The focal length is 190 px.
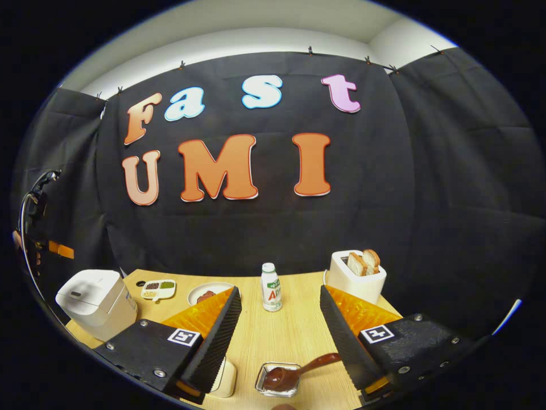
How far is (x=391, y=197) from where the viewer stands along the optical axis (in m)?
0.723

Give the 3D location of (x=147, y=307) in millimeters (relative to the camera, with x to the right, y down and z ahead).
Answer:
(-477, 430, 451)

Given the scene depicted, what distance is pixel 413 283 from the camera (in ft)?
2.062

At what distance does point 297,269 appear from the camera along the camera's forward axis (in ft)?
2.574

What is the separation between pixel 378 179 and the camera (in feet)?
2.367

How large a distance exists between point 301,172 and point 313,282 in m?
0.498

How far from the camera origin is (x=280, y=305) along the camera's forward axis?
487mm

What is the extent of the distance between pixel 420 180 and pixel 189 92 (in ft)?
4.025

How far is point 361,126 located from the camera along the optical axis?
0.694 metres

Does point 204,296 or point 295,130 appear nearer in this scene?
point 204,296

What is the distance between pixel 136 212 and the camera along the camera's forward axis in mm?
761

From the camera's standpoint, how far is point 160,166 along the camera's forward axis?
2.384 ft

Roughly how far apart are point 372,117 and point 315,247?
760mm

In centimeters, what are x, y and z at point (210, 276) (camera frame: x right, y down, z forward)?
(-29.5, 37.4, 75.3)

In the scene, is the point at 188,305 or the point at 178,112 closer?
the point at 188,305

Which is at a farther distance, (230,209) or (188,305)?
(230,209)

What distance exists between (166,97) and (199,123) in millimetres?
317
